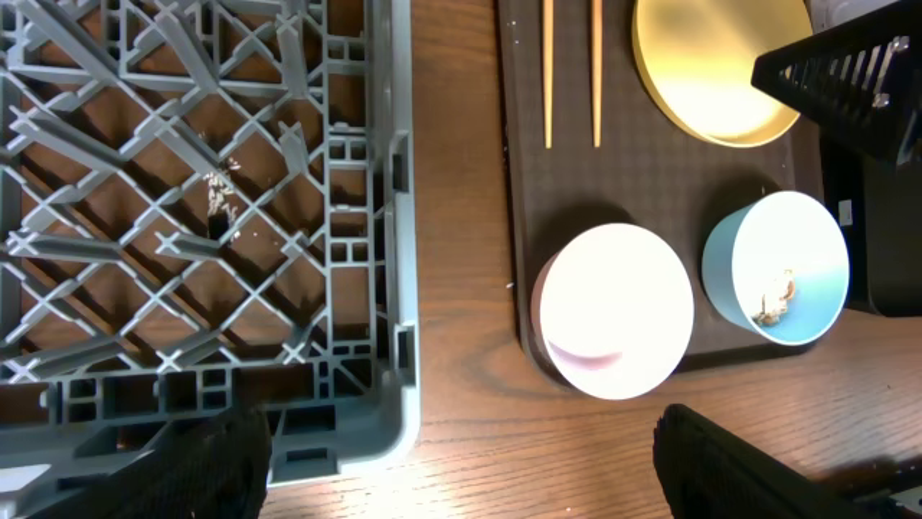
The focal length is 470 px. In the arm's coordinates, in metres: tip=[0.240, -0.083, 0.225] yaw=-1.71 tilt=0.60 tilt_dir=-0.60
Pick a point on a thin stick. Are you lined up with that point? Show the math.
Thin stick: at (549, 72)
Going straight down, the gripper lands at: (363, 332)
Error right in the image ≈ 0.134 m
Error up in the image ≈ 0.196 m
Image right, in the arm's axes = (cos(yaw), sin(yaw)) = (cos(-1.71), sin(-1.71)) = (-0.139, -0.990)
Image up, in the arm's axes = (-sin(yaw), cos(yaw)) = (0.990, -0.139)
Move = error right × image right + error up × image up = 0.134 × (-0.139, -0.990) + 0.196 × (0.990, -0.139) = (0.175, -0.160) m
New position = tip + move = (0.240, -0.083) + (0.175, -0.160) = (0.415, -0.243) m
Distance to move = √(0.175² + (-0.160)²) = 0.237 m
Lined up (within 0.02 m)? 0.237 ≥ 0.02, so no
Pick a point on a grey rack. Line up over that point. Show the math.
Grey rack: at (104, 394)
Going straight down, the gripper lands at: (363, 332)
Error right in the image ≈ -0.145 m
Error up in the image ≈ -0.031 m
Image right, in the arm's axes = (cos(yaw), sin(yaw)) = (cos(-1.71), sin(-1.71)) = (-0.139, -0.990)
Image up, in the arm's axes = (-sin(yaw), cos(yaw)) = (0.990, -0.139)
Move = error right × image right + error up × image up = -0.145 × (-0.139, -0.990) + (-0.031) × (0.990, -0.139) = (-0.011, 0.148) m
New position = tip + move = (0.240, -0.083) + (-0.011, 0.148) = (0.229, 0.065) m
Distance to move = √((-0.011)² + 0.148²) = 0.148 m
Lined up before the move (within 0.02 m)? 0.148 ≥ 0.02, so no
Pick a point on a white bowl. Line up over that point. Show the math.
White bowl: at (612, 300)
Going straight down, the gripper lands at: (363, 332)
Error right in the image ≈ 0.189 m
Error up in the image ≈ 0.022 m
Image right, in the arm's axes = (cos(yaw), sin(yaw)) = (cos(-1.71), sin(-1.71)) = (-0.139, -0.990)
Image up, in the arm's axes = (-sin(yaw), cos(yaw)) = (0.990, -0.139)
Move = error right × image right + error up × image up = 0.189 × (-0.139, -0.990) + 0.022 × (0.990, -0.139) = (-0.004, -0.190) m
New position = tip + move = (0.240, -0.083) + (-0.004, -0.190) = (0.236, -0.273) m
Distance to move = √((-0.004)² + (-0.190)²) = 0.190 m
Lined up before the move (within 0.02 m)? 0.190 ≥ 0.02, so no
